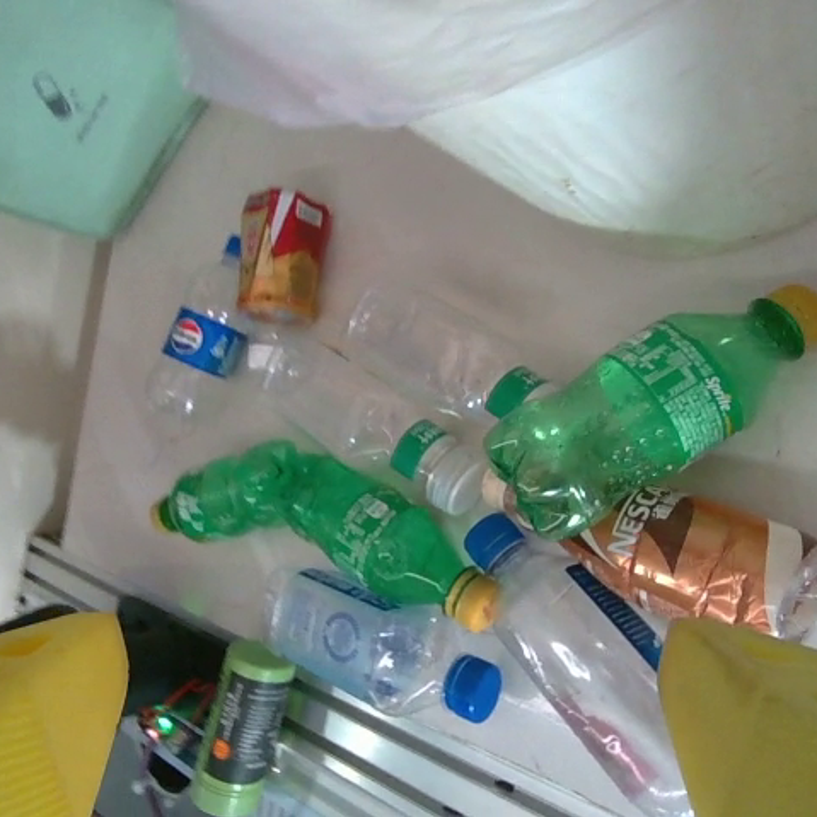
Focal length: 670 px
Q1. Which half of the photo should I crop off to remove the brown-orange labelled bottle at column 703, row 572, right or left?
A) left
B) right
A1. B

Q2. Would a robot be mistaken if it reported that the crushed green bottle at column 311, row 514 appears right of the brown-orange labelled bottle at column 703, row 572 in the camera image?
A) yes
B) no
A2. A

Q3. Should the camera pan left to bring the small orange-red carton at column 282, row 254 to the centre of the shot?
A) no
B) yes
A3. B

